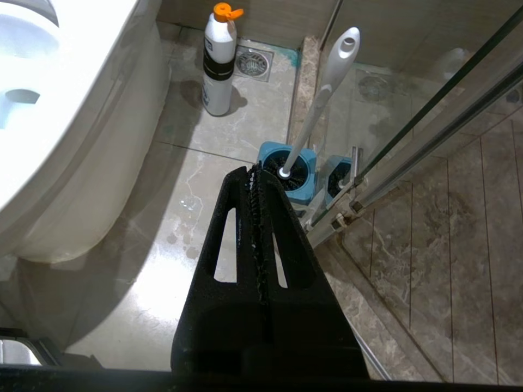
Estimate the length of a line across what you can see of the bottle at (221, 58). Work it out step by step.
True size ≈ 6.1 cm
Opposite edges: (203, 56), (234, 61)
Size in pixels = √((234 - 203)² + (61 - 56)²) = 31 px
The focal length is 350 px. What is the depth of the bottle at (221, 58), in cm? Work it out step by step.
Distance = focal length · true size / size in pixels = 350 · 6.1 / 31 = 68.9 cm
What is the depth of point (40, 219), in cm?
42.4
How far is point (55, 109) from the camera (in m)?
0.357
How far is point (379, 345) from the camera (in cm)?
62.8
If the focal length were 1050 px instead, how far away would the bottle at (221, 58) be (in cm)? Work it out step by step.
Distance = focal length · true size / size in pixels = 1050 · 6.1 / 31 = 206.6 cm
